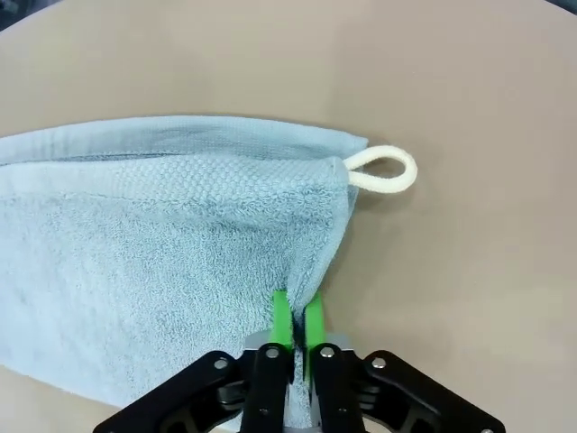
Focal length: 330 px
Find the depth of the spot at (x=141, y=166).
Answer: around 13.1 cm
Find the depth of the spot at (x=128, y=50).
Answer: around 13.5 cm
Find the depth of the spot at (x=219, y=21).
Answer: around 12.9 cm
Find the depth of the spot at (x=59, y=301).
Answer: around 16.2 cm
